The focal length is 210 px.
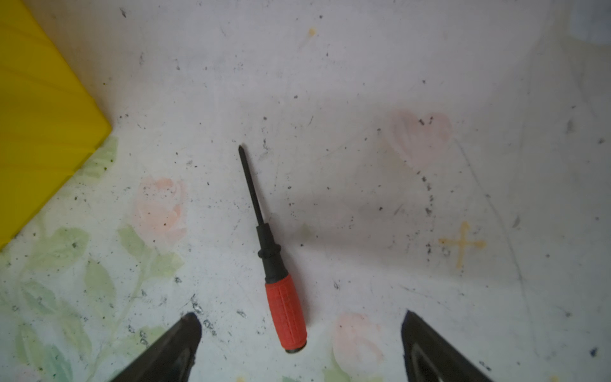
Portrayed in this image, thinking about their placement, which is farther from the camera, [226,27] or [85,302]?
[85,302]

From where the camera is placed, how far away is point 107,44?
0.472ft

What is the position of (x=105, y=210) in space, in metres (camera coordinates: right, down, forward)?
(-0.141, 0.007, 0.156)

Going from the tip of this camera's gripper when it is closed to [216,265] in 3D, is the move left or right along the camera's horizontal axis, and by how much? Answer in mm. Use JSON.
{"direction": "left", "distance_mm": 57}

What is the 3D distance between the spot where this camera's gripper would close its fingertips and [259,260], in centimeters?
5.9

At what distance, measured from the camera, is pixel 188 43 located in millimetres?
139

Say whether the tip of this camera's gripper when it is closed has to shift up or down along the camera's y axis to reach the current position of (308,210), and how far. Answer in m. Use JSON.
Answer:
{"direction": "up", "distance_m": 0.044}

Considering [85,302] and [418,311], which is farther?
[85,302]

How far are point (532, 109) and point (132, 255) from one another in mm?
268

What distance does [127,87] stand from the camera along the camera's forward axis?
145 millimetres

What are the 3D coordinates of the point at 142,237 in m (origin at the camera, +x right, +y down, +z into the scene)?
(-0.114, 0.025, 0.154)

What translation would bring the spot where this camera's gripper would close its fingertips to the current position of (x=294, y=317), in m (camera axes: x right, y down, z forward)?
(-0.002, 0.015, 0.035)

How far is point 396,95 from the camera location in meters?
0.127

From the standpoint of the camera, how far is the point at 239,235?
146mm

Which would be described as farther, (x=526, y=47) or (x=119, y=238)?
(x=119, y=238)

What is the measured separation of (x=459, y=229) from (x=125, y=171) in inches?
8.76

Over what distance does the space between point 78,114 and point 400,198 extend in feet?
0.661

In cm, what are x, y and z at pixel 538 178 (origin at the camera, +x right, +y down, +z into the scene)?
(13.6, -1.2, 12.2)

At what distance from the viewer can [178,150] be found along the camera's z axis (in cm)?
14.5

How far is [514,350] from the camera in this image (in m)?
0.131

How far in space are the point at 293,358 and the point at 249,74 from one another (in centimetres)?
18.0

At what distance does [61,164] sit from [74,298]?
9.9 centimetres

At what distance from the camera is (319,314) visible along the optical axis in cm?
14.4

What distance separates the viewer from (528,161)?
122 millimetres
